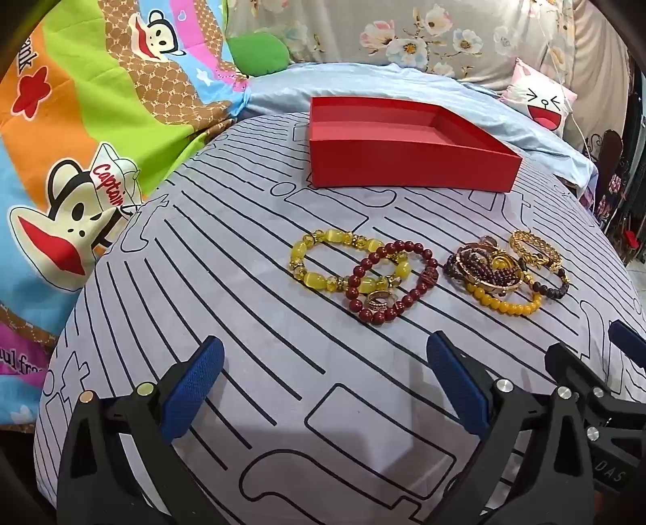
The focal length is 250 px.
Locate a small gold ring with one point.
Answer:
[377,301]

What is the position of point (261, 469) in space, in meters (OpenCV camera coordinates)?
(-0.029, 0.098, 0.084)

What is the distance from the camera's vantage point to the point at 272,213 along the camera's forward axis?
0.688 ft

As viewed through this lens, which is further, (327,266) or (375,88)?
(375,88)

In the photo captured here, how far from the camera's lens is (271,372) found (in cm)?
12.0

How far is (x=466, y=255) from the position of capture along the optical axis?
160 mm

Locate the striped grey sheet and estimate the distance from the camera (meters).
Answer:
(250, 335), 0.135 meters

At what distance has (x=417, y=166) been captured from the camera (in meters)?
0.215

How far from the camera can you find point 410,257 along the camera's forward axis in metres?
0.172

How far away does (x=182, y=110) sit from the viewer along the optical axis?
37.4 centimetres

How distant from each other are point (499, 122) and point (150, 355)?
79.4 centimetres

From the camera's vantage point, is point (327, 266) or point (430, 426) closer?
point (430, 426)

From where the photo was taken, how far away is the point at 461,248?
163 millimetres

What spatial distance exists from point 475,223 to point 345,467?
0.217 m

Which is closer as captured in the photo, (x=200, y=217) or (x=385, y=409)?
(x=385, y=409)

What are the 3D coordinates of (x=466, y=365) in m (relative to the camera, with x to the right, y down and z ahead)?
(0.054, 0.039, 0.077)

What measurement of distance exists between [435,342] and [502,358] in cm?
6.4

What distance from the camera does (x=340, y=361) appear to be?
124 millimetres

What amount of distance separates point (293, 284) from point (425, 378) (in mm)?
99
